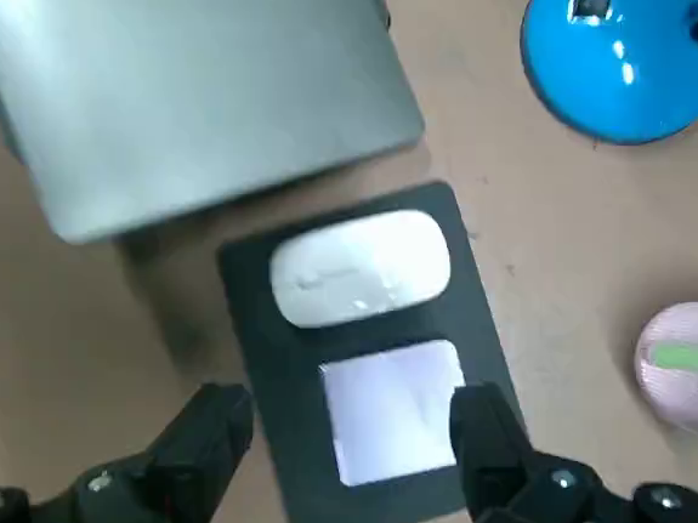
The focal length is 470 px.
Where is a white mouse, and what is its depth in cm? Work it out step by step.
Pixel: (361, 266)
Edges: (271, 290), (447, 246)
Span in the image = sqrt((447 - 271)^2 + (290 - 246)^2) = 181 px
Actual span ≈ 11.2 cm
Depth = focal length * actual span / span in the image = 470 * 11.2 / 181 = 29.1 cm
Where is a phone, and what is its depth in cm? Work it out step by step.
Pixel: (398, 408)
Edges: (386, 351), (411, 475)
Span in the image = sqrt((411 - 386)^2 + (475 - 351)^2) = 126 px
Actual span ≈ 7.6 cm
Depth = focal length * actual span / span in the image = 470 * 7.6 / 126 = 28.3 cm
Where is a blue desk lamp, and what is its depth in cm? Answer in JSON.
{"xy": [622, 41], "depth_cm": 31.3}
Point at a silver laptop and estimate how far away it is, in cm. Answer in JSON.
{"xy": [197, 72], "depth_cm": 25.5}
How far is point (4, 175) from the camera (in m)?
0.317
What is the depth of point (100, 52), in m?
0.241
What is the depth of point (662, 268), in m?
0.308
